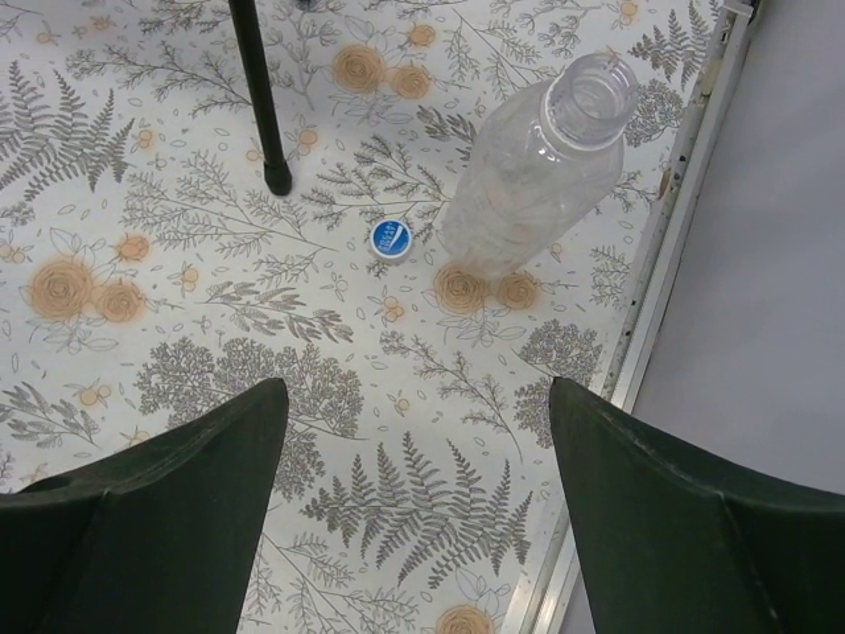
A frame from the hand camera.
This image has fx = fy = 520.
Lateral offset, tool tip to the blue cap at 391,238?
2.1 centimeters to the left, approximately.
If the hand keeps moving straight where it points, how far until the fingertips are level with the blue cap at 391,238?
Still 19.4 centimeters.
